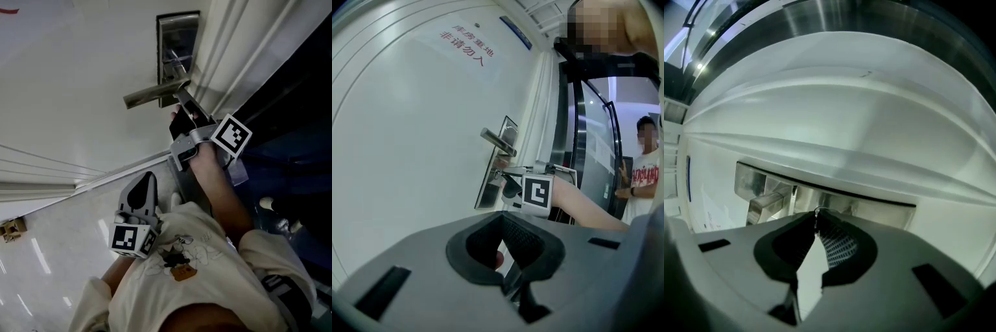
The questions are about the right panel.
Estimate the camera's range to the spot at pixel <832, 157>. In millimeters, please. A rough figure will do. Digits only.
100

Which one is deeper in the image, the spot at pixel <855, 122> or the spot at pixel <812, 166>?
spot at pixel <812, 166>

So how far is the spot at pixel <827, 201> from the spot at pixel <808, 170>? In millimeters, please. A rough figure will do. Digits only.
50

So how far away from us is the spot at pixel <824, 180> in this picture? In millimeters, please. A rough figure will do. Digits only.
130

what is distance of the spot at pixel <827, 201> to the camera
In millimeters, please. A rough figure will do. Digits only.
126

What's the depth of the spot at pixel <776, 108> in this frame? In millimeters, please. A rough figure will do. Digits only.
94

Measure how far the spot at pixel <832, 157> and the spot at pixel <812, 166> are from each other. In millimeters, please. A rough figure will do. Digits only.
25

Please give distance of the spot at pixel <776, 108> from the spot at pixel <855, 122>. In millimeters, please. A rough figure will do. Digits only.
91

